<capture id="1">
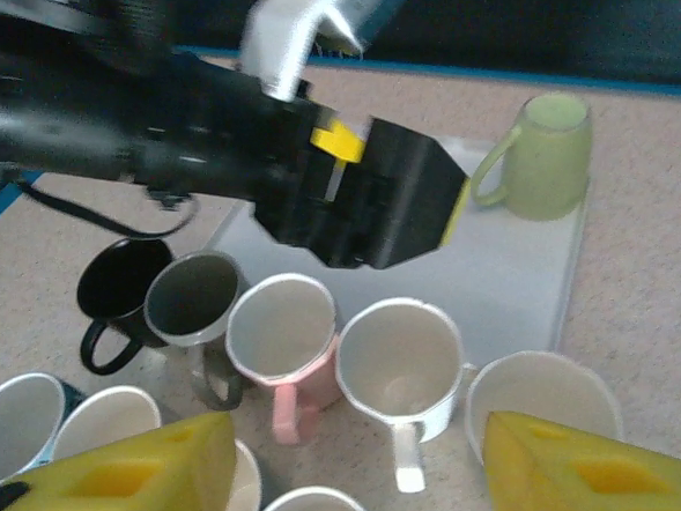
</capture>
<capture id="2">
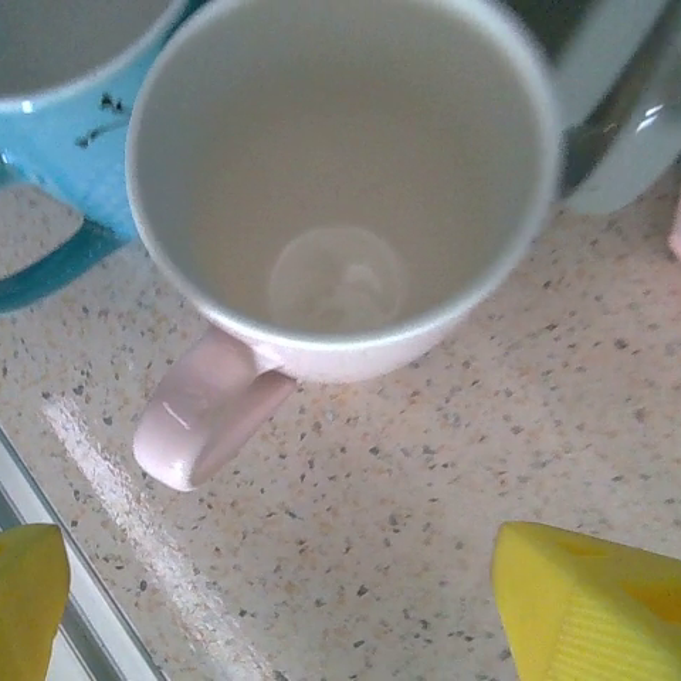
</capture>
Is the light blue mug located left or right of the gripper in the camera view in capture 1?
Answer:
Left.
